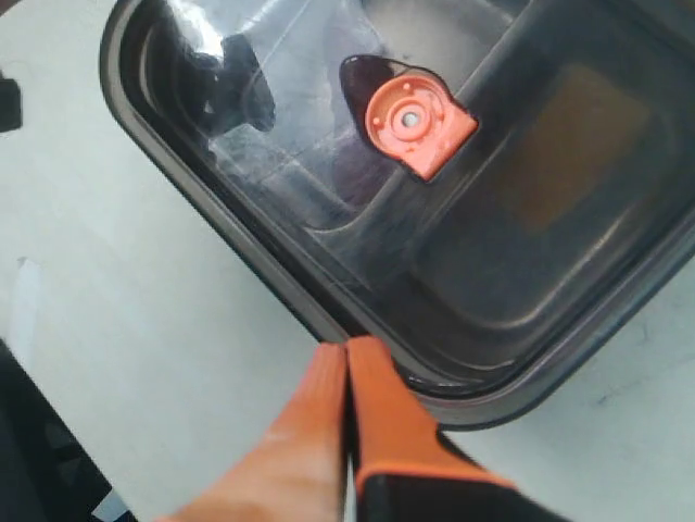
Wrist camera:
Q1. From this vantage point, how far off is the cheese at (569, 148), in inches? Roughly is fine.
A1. Around 9 in.

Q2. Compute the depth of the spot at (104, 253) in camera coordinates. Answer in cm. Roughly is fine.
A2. About 32 cm from the camera.

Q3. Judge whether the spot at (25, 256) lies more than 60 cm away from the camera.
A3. No

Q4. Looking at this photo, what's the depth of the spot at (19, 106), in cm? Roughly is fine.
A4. 36 cm, roughly.

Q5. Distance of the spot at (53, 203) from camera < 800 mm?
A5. Yes

